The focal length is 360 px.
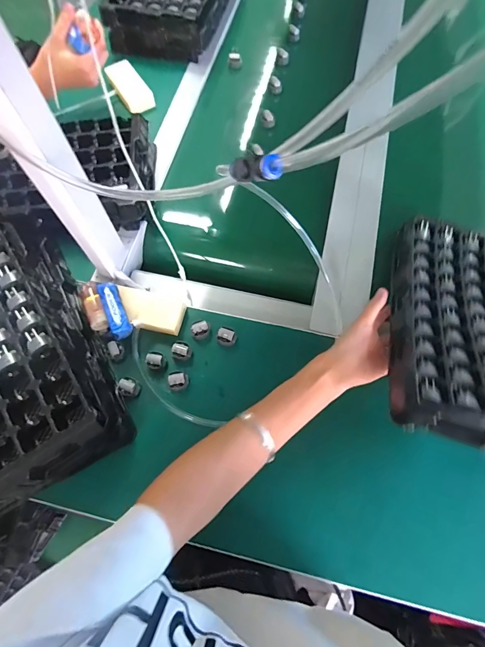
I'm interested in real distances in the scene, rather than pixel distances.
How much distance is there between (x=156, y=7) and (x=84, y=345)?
27.19 inches

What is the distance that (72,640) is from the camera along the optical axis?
20.3cm

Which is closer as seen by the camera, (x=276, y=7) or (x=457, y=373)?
(x=457, y=373)

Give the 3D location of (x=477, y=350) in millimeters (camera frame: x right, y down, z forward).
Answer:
(283, 33, 429)

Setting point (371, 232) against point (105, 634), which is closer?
point (105, 634)

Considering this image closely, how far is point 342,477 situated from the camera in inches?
20.63

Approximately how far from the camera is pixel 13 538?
79.1cm

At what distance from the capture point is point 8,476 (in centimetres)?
34.6

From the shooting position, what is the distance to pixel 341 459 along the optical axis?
529mm

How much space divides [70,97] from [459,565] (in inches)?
36.42

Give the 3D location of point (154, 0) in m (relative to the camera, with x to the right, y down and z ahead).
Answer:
(-0.176, -0.644, 0.708)

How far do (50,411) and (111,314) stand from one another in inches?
5.93

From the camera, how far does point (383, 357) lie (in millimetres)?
459

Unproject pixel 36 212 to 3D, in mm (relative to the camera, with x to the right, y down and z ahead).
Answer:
(-313, -168, 540)

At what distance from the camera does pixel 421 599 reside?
1.469 feet

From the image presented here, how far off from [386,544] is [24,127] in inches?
25.00

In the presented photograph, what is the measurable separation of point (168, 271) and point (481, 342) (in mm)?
503

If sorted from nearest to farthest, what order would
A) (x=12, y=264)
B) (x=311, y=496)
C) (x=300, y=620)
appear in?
(x=300, y=620) → (x=12, y=264) → (x=311, y=496)

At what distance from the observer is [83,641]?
20.6cm

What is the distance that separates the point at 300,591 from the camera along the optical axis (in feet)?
1.551

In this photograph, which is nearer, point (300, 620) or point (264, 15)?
point (300, 620)

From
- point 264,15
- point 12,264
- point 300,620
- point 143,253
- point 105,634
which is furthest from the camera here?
point 264,15

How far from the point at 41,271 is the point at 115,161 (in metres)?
0.213
